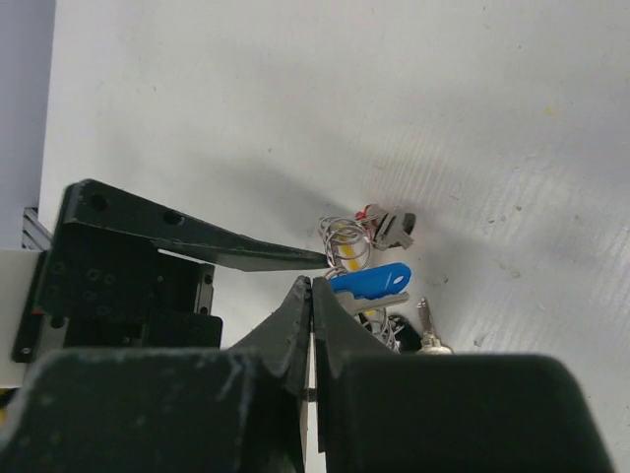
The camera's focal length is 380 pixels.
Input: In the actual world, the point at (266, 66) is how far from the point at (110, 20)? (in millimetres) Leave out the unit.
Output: 290
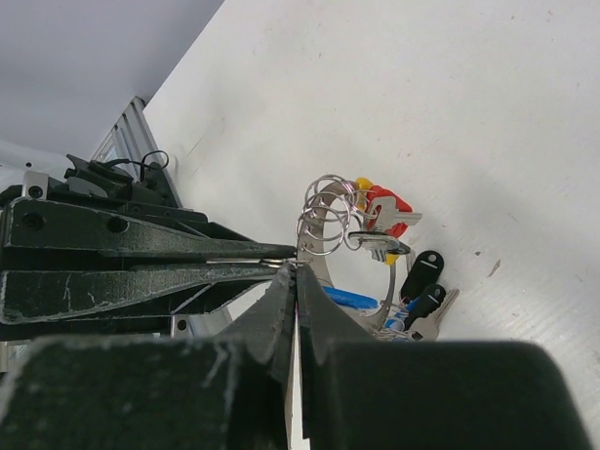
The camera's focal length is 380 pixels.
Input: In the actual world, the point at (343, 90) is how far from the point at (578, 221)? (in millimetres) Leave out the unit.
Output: 260
